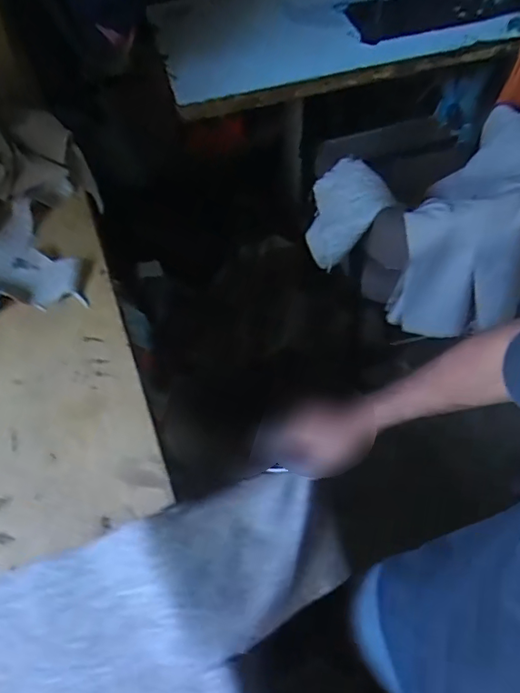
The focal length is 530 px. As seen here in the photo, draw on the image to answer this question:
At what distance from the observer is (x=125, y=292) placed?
1647 millimetres

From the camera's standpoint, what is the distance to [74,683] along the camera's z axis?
0.583 meters

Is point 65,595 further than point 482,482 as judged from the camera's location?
No

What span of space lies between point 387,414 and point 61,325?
20.54 inches

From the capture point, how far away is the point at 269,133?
133.3 cm

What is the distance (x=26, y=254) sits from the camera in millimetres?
918

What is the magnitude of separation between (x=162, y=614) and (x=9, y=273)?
618mm

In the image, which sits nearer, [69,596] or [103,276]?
[69,596]

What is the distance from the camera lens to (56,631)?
611 mm

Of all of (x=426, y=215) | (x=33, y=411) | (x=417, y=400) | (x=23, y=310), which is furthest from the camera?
(x=426, y=215)

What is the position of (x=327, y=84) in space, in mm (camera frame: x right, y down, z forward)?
(156, -603, 1217)

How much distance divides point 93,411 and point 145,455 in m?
0.104

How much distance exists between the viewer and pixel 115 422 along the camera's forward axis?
2.430ft

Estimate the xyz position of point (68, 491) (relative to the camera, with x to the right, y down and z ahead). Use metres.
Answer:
(-0.253, 0.192, 0.700)

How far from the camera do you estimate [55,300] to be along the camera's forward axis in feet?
2.832

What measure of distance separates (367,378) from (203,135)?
33.42 inches

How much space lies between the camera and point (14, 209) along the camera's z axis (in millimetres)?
971

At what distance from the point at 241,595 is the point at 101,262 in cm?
58.4

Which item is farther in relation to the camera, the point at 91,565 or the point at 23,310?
the point at 23,310

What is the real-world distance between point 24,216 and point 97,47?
1.328 feet

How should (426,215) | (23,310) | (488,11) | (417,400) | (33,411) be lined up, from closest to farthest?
(417,400) → (33,411) → (23,310) → (426,215) → (488,11)

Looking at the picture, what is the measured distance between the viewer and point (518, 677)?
0.361 metres

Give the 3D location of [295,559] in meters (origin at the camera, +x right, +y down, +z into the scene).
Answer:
(0.045, 0.269, 0.669)
